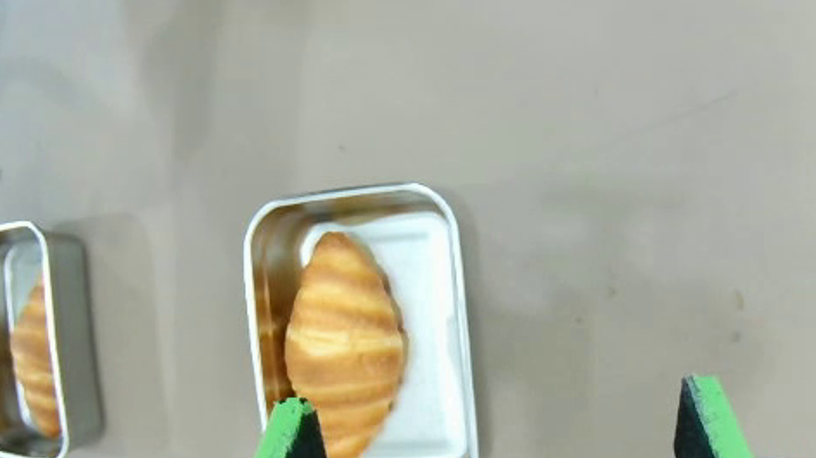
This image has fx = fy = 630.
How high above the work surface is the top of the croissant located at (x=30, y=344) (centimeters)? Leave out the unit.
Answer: 4.5
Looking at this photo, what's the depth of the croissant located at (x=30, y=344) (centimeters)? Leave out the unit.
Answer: 38.5
